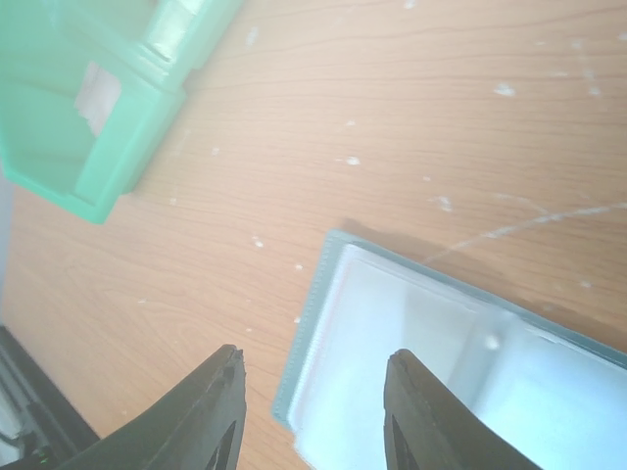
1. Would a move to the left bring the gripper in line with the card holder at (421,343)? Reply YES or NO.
NO
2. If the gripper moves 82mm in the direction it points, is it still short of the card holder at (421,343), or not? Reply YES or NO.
NO
